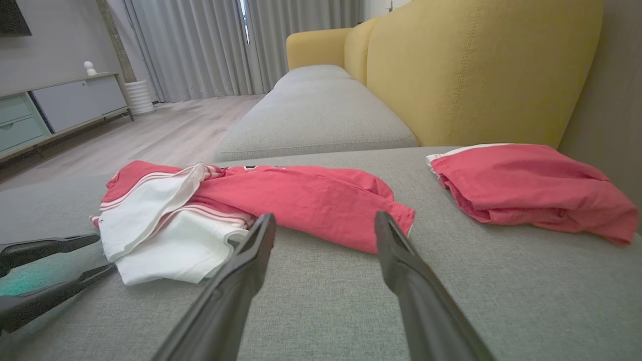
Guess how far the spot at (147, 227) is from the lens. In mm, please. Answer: roughly 244mm
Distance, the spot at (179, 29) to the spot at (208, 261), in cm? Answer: roughly 400.3cm
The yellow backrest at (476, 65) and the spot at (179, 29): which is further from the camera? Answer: the spot at (179, 29)
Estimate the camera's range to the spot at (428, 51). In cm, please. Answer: roughly 60.2cm
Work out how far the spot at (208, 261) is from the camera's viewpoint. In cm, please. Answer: roughly 20.8cm
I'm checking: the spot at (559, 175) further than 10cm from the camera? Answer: yes
